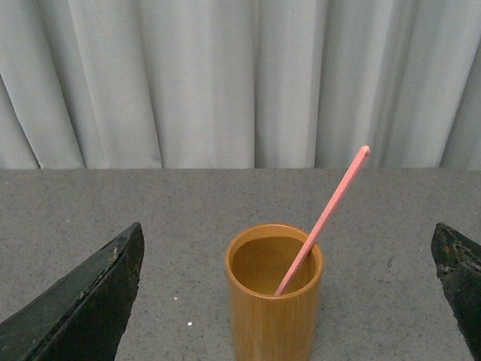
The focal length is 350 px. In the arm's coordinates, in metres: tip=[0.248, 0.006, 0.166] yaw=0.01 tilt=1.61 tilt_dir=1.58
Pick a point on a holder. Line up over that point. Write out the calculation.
Holder: at (274, 299)
Where the gripper would land: below the picture
Gap right in the picture ≈ 0.005 m
Gap up in the picture ≈ 0.103 m
Picture right, in the arm's axes = (cos(yaw), sin(yaw)) = (cos(0.01), sin(0.01)) = (1.000, 0.010)
Picture up, in the arm's axes = (-sin(yaw), cos(yaw)) = (-0.010, 1.000)
Move = gap right × picture right + gap up × picture up = 0.005 × (1.000, 0.010) + 0.103 × (-0.010, 1.000) = (0.004, 0.103) m
Goal = tip + move = (0.248, 0.006) + (0.004, 0.103) = (0.252, 0.109) m
Length of the move = √(0.004² + 0.103²) = 0.103 m
Lined up already (within 0.02 m)? 0.103 ≥ 0.02, so no
